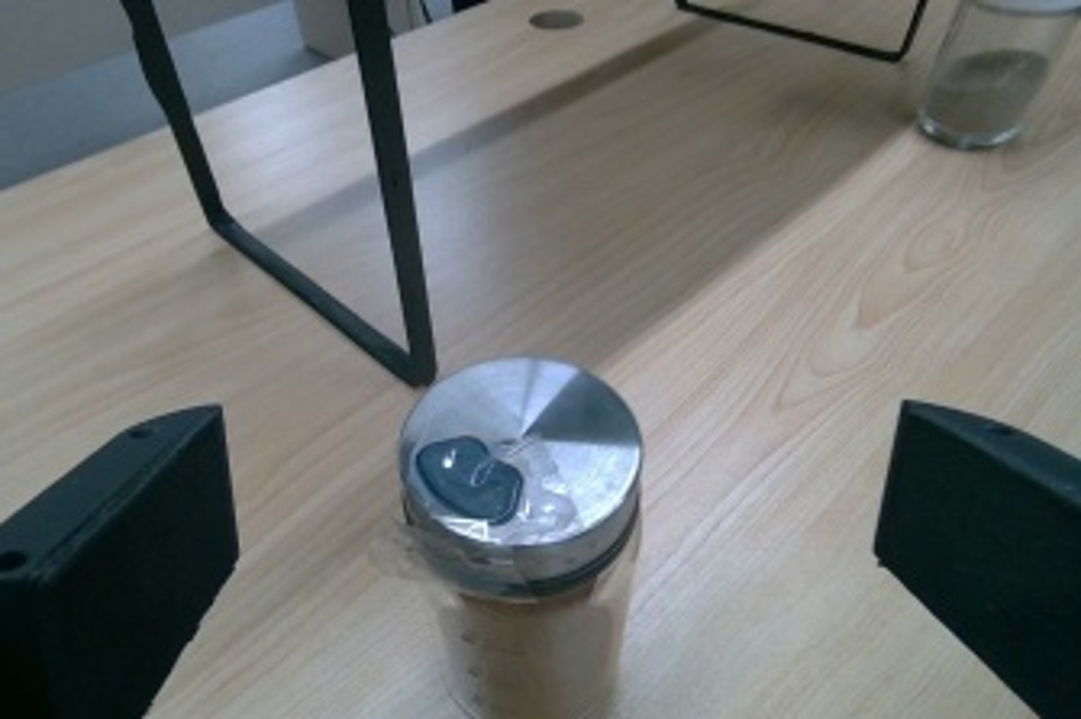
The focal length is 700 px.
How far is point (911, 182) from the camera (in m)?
0.469
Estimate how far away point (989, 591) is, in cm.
7.9
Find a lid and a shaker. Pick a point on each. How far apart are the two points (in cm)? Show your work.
Lid: pixel (546, 517), depth ~ 16.5 cm
Shaker: pixel (546, 443), depth ~ 17.9 cm
Gap in the image plane ~ 1.6 cm
Depth gap = 17.9 - 16.5 = 1.4 cm
Straight-line distance = sqrt(gap in the image plane**2 + depth gap**2) = sqrt(1.6**2 + 1.4**2) = 2.1 cm
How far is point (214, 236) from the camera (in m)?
0.486
